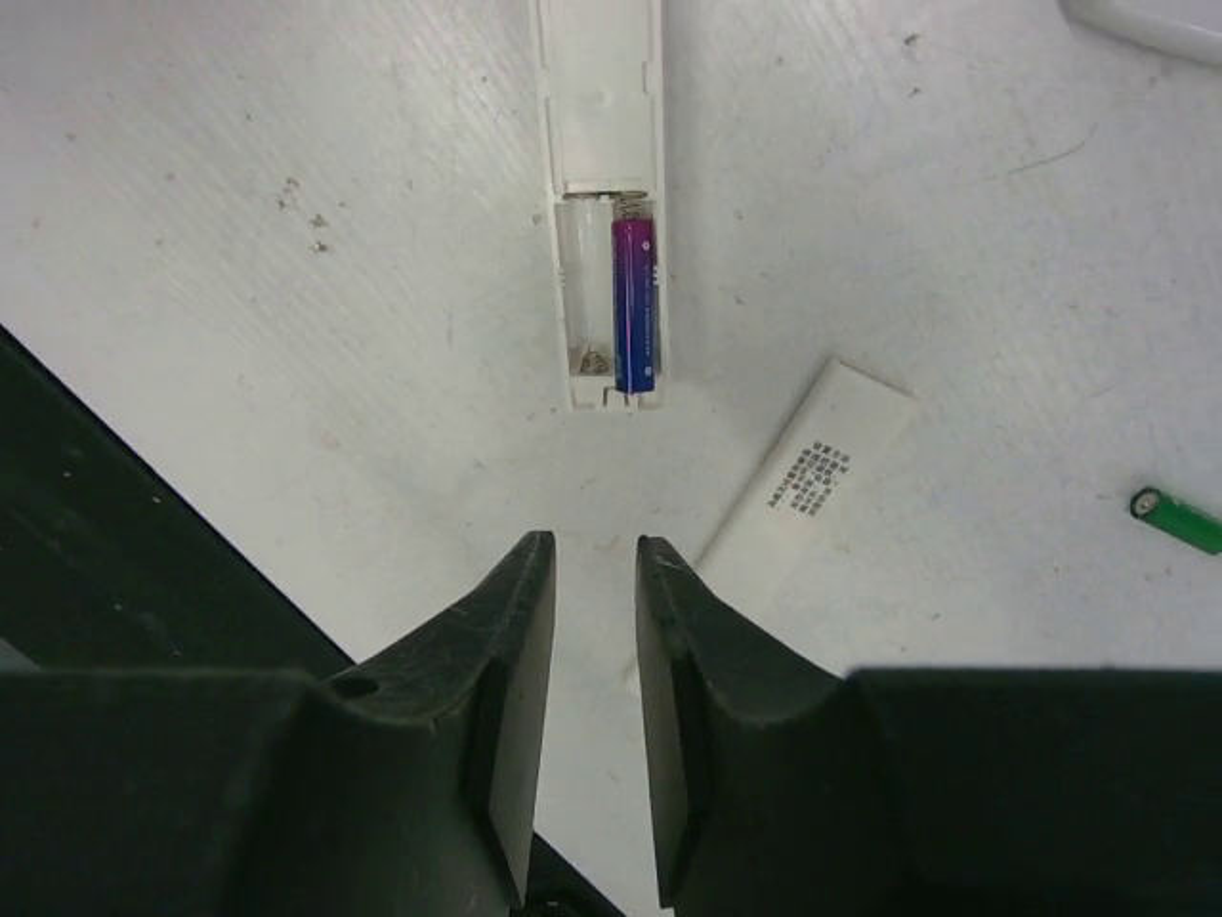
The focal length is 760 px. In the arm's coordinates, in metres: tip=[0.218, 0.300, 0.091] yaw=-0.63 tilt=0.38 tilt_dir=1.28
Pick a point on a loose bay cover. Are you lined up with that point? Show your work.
Loose bay cover: at (812, 469)
Where the gripper would land: (626, 408)
Gap right in the picture: about 0.055 m
Gap up in the picture: about -0.024 m
Picture right, in the arm's axes = (cos(yaw), sin(yaw)) = (cos(-0.63), sin(-0.63)) = (0.808, -0.589)
Picture up, in the arm's axes = (-sin(yaw), cos(yaw)) = (0.589, 0.808)
Move = gap right * picture right + gap up * picture up = 0.055 * (0.808, -0.589) + (-0.024) * (0.589, 0.808) = (0.030, -0.052) m
New position = tip + move = (0.218, 0.300) + (0.030, -0.052) = (0.248, 0.248) m
Distance to move = sqrt(0.030^2 + (-0.052)^2) = 0.060 m
Lined up (within 0.02 m)? 0.060 >= 0.02, so no
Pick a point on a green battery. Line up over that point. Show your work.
Green battery: at (1180, 516)
Where the gripper would land: (626, 408)
Gap right in the picture: about 0.161 m
Gap up in the picture: about -0.030 m
Picture right, in the arm's axes = (cos(yaw), sin(yaw)) = (cos(-0.63), sin(-0.63)) = (0.808, -0.589)
Picture up, in the arm's axes = (-sin(yaw), cos(yaw)) = (0.589, 0.808)
Move = gap right * picture right + gap up * picture up = 0.161 * (0.808, -0.589) + (-0.030) * (0.589, 0.808) = (0.112, -0.119) m
New position = tip + move = (0.218, 0.300) + (0.112, -0.119) = (0.330, 0.181) m
Distance to move = sqrt(0.112^2 + (-0.119)^2) = 0.163 m
Lined up to begin with (within 0.02 m)? 0.163 >= 0.02, so no
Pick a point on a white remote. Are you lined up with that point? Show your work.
White remote: at (602, 115)
Where the gripper would land: (626, 408)
Gap right in the picture: about -0.006 m
Gap up in the picture: about 0.073 m
Picture right, in the arm's axes = (cos(yaw), sin(yaw)) = (cos(-0.63), sin(-0.63)) = (0.808, -0.589)
Picture up, in the arm's axes = (-sin(yaw), cos(yaw)) = (0.589, 0.808)
Move = gap right * picture right + gap up * picture up = -0.006 * (0.808, -0.589) + 0.073 * (0.589, 0.808) = (0.038, 0.063) m
New position = tip + move = (0.218, 0.300) + (0.038, 0.063) = (0.256, 0.363) m
Distance to move = sqrt(0.038^2 + 0.063^2) = 0.074 m
Lined up (within 0.02 m)? 0.074 >= 0.02, so no
